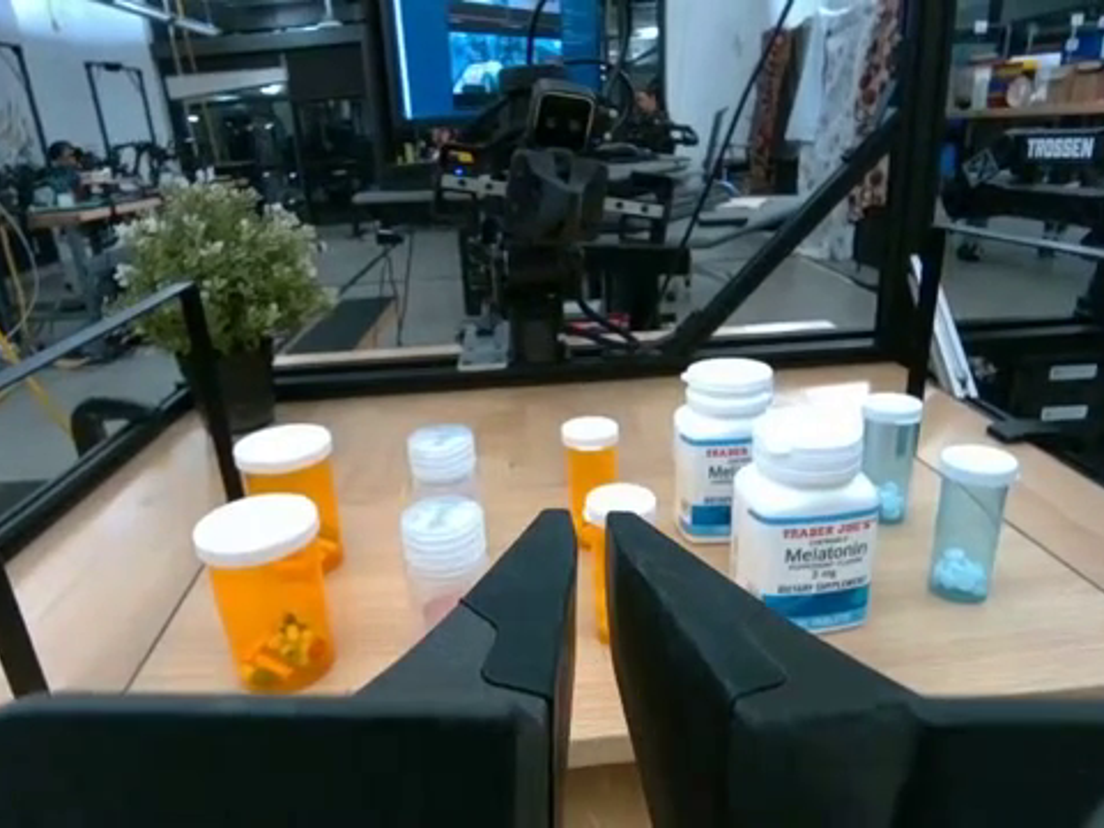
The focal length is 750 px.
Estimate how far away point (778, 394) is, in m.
0.688
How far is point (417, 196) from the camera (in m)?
1.438
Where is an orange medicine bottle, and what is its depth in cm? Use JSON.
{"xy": [256, 539], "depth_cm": 26.8}
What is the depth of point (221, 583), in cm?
27.0
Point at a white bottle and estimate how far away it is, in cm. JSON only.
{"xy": [808, 504], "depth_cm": 27.3}
